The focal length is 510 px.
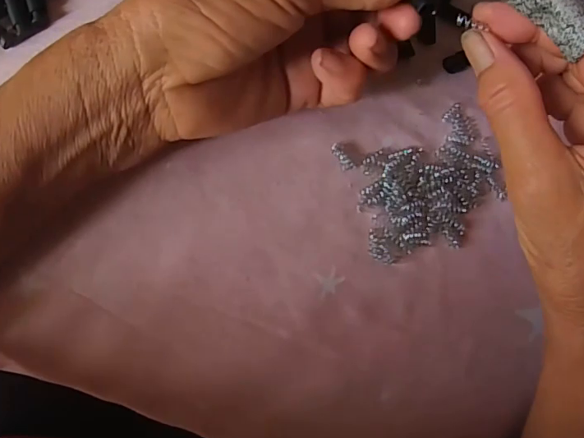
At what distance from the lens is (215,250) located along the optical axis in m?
0.223

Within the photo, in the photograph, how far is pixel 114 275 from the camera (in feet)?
0.692

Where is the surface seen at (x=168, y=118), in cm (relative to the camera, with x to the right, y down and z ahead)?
(-4.3, -3.7, 17.8)

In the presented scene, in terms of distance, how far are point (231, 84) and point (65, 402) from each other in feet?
0.765

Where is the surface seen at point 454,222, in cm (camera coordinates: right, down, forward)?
(8.4, -0.2, 25.4)

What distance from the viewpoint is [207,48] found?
16.3 centimetres

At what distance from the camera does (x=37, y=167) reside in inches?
6.42

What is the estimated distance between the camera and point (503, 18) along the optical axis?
17.1cm

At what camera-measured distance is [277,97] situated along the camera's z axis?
206 mm

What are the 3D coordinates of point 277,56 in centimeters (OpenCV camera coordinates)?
(-0.3, -6.8, 20.5)

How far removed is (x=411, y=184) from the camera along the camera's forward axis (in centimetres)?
24.6

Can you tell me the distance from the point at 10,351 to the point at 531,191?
0.226m

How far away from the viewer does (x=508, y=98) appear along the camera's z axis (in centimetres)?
16.8

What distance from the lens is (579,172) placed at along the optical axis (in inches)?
6.31

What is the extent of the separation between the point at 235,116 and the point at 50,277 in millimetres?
106
